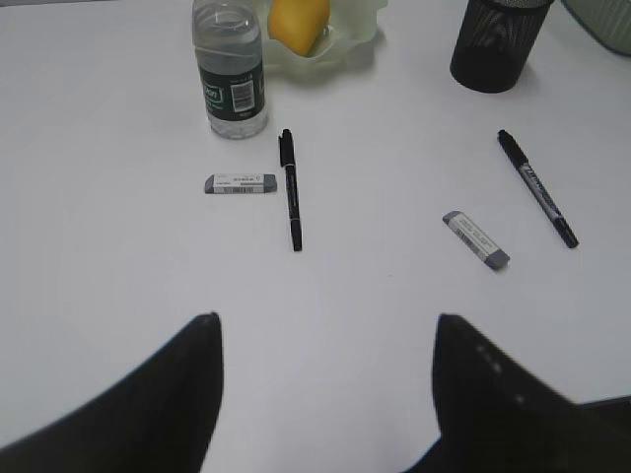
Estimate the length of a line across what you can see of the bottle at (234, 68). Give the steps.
True span ≈ 5.6 cm
Edges: (198, 70), (262, 67)
Span in pixels = √((262 − 198)² + (70 − 67)²) = 64 px
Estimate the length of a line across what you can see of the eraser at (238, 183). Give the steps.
True span ≈ 6.5 cm
Edges: (205, 183), (276, 183)
Span in pixels = 276 − 205 = 71 px
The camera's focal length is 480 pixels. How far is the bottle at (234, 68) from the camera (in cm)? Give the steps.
Depth = focal length × true span ÷ span in pixels = 480 × 5.6 ÷ 64 = 42.0 cm
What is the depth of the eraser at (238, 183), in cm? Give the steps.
Depth = focal length × true span ÷ span in pixels = 480 × 6.5 ÷ 71 = 43.9 cm
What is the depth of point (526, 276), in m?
0.40
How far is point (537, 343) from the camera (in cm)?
36.7
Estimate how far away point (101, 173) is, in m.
0.46
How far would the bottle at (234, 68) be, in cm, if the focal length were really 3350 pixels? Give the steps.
Depth = focal length × true span ÷ span in pixels = 3350 × 5.6 ÷ 64 = 293.1 cm
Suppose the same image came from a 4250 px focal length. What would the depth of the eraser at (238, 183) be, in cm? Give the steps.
Depth = focal length × true span ÷ span in pixels = 4250 × 6.5 ÷ 71 = 389.1 cm
